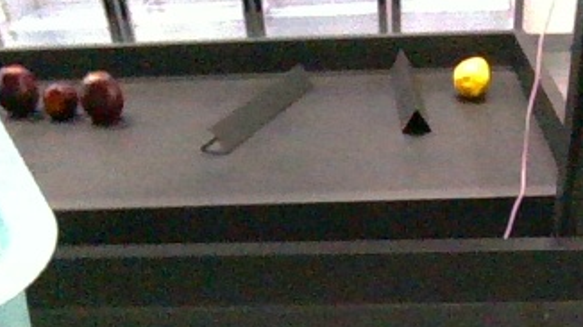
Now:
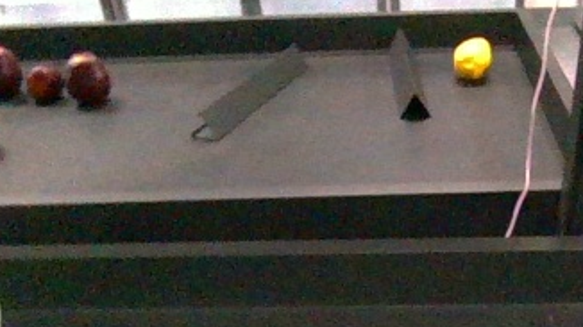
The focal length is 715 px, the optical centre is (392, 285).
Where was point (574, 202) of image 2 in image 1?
[568, 206]
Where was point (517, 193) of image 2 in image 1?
[514, 198]
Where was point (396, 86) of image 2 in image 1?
[398, 102]
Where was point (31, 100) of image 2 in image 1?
[47, 117]
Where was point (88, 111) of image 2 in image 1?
[101, 127]
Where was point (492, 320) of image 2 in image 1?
[490, 317]
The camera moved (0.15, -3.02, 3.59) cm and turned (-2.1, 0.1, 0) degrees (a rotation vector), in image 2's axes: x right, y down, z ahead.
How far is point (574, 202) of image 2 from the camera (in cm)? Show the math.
Match in image 1: (568, 206)
Lens distortion: small
Corrected for the turn = (568, 206) rotated by (2.1, -0.1, 0) degrees = (568, 179)
Shift in y = 179 − 202 = -23 px
Pixels from centre = 179 − 285 = -106 px
Depth = (focal length × move down − pixels from centre × move ahead) / shift = (715 × (-3.02) − (-106) × 3.59) / (-23) = (-2159.3 − (-380.54)) / (-23) = -1778.76 / (-23) = 77.3 cm
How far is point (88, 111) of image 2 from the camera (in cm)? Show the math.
Match in image 1: (101, 127)
Lens distortion: small
Corrected for the turn = (101, 127) rotated by (2.1, -0.1, 0) degrees = (97, 99)
Shift in y = 99 − 111 = -12 px
Pixels from centre = 99 − 285 = -186 px
Depth = (focal length × move down − pixels from centre × move ahead) / shift = (715 × (-3.02) − (-186) × 3.59) / (-12) = (-2159.3 − (-667.74)) / (-12) = -1491.56 / (-12) = 124.3 cm
